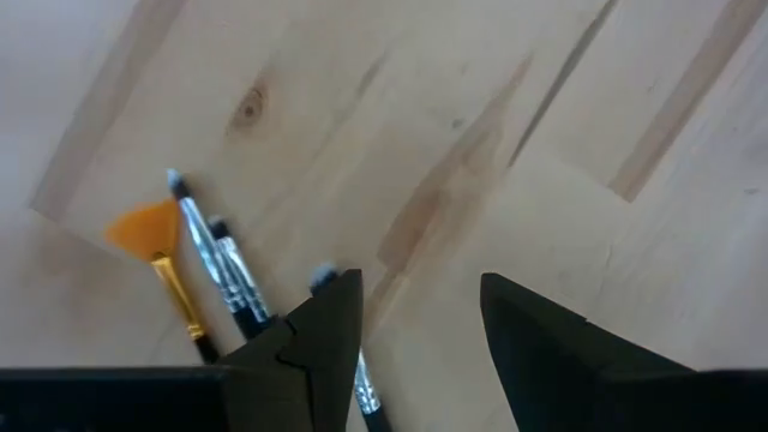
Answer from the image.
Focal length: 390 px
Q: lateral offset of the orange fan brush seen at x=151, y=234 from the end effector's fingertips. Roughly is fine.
9cm to the left.
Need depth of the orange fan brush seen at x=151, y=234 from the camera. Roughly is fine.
13cm.
